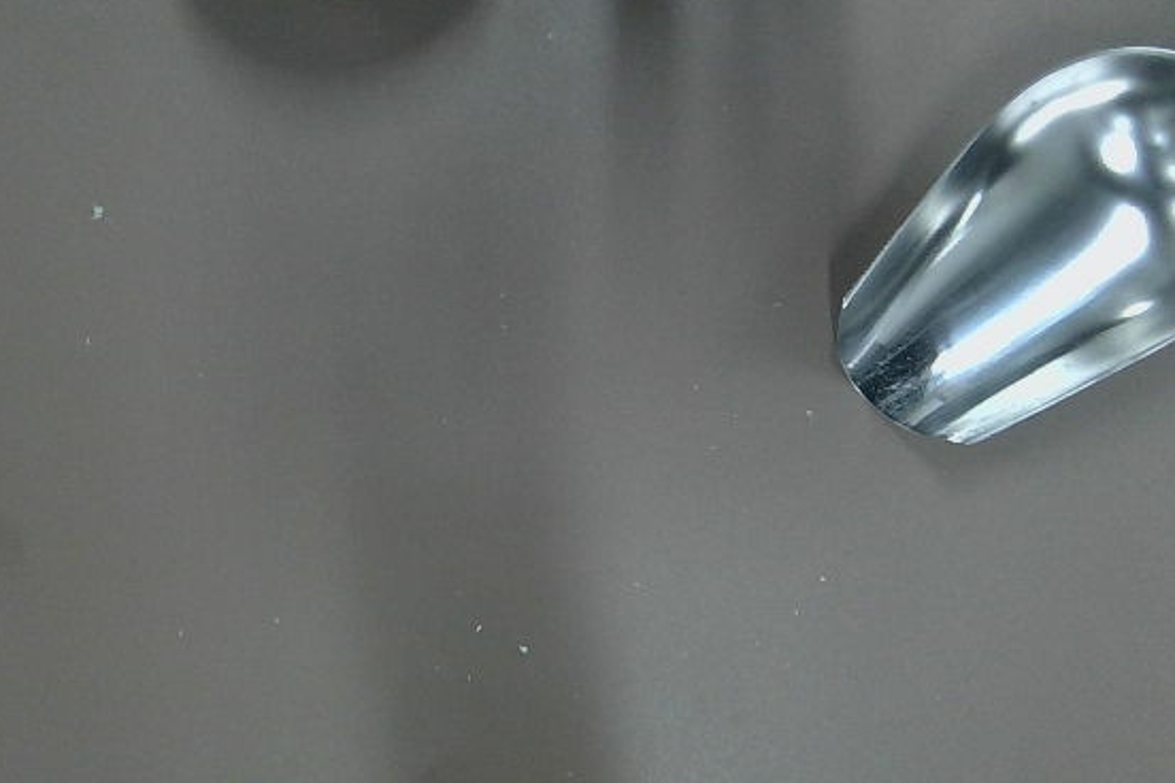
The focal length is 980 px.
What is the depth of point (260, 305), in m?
0.393
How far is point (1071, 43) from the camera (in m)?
0.357
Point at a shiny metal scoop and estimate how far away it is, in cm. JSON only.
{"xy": [1052, 258], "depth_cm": 33.6}
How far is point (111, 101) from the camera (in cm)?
39.8
